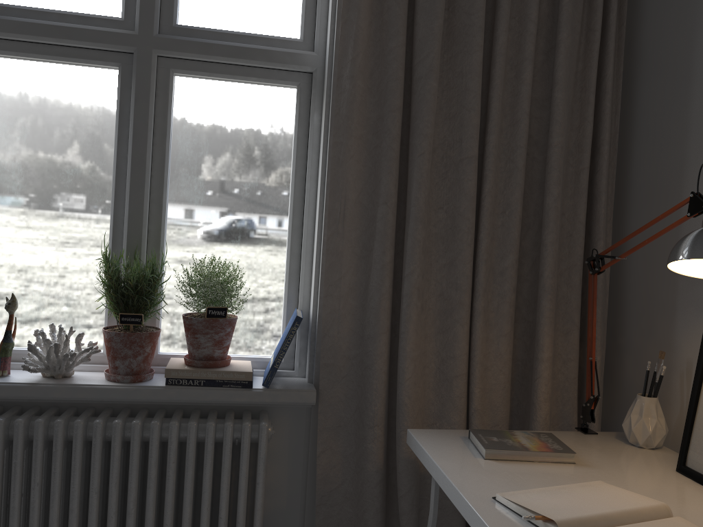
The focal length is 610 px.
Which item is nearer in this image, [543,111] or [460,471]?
[460,471]

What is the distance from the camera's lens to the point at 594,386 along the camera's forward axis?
5.70 feet

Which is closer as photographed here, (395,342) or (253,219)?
(395,342)

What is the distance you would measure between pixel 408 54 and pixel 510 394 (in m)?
1.02

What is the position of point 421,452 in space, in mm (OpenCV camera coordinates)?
(162, 445, 1415)

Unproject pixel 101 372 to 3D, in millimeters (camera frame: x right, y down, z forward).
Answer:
(-717, 321, 1750)

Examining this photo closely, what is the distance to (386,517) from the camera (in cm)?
172

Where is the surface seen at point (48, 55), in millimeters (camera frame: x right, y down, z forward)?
(-864, -588, 1735)

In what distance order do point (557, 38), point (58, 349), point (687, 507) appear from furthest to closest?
point (557, 38) → point (58, 349) → point (687, 507)

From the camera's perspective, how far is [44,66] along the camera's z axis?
5.77 ft

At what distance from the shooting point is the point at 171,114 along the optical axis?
181cm

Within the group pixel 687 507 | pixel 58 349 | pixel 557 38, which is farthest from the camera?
pixel 557 38

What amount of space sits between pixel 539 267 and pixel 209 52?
1142mm

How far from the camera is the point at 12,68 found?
1.74 meters

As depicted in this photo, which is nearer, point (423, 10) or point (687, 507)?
point (687, 507)

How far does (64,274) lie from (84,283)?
6 cm

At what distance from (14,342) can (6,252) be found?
28 cm

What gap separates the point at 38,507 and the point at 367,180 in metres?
1.21

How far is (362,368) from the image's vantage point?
1.70 m

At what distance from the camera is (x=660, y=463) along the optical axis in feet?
4.59

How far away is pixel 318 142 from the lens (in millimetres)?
1840

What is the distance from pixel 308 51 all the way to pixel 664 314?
49.7 inches

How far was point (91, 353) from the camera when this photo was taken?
167 centimetres
